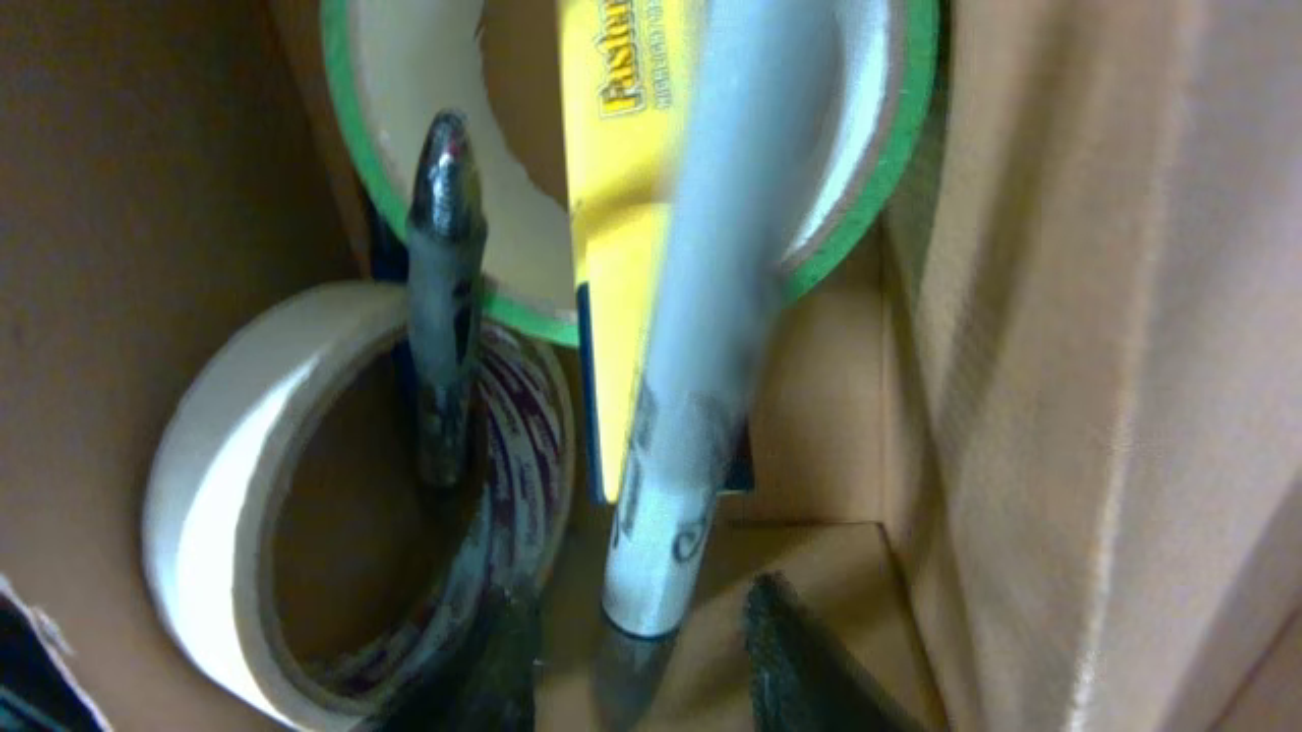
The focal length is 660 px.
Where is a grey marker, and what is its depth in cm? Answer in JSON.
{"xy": [444, 216], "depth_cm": 10.0}
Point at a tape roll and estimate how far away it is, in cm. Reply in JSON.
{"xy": [265, 393], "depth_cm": 10.6}
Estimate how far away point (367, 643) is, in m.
0.141
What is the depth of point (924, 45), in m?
0.093
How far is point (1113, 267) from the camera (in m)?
0.065
